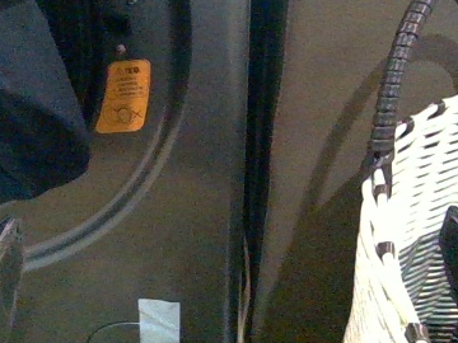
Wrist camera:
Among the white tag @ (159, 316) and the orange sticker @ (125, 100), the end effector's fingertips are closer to the orange sticker.
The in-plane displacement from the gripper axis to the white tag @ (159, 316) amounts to 2.8 centimeters left and 36.0 centimeters down.
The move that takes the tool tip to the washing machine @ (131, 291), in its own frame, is 5.4 centimeters left, 32.3 centimeters down and 25.6 centimeters forward.
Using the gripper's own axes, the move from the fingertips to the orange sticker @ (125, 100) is 4.8 centimeters left, 11.1 centimeters down and 25.1 centimeters forward.
